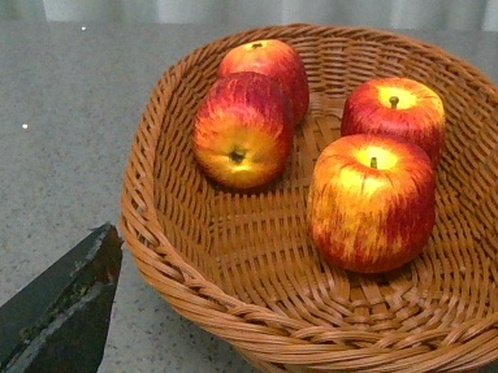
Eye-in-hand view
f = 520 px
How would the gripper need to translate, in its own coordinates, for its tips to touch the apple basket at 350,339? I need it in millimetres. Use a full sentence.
For the jaws to reach the apple basket, they need to travel 15 millimeters to the right, 83 millimeters down and 38 millimeters forward.
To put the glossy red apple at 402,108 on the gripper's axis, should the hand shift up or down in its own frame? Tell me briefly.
Move down.
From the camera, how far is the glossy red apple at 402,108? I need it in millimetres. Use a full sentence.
The camera sees the glossy red apple at 402,108 at a depth of 324 millimeters.
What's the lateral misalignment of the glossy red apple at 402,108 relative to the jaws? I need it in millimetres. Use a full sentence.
The left-right offset of the glossy red apple at 402,108 with respect to the end effector is 66 millimeters to the right.
